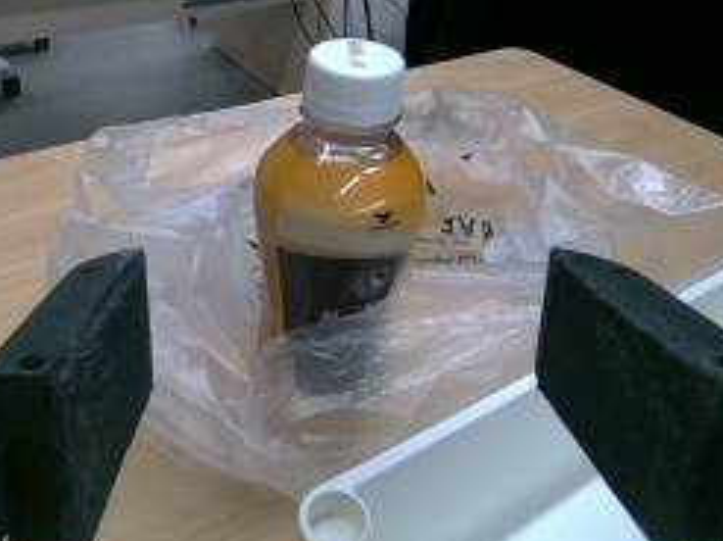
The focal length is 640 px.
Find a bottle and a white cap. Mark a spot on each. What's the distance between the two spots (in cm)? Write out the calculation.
Bottle: at (336, 177), depth ≈ 19.6 cm
White cap: at (354, 69), depth ≈ 18.3 cm
Offset in the image plane ≈ 3.0 cm
Depth offset = 19.6 − 18.3 = 1.3 cm
Distance = √(offset in the image plane² + depth offset²) = √(3.0² + 1.3²) = 3.3 cm
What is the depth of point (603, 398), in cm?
8.4
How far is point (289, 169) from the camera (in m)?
0.20
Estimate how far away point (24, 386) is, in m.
0.07
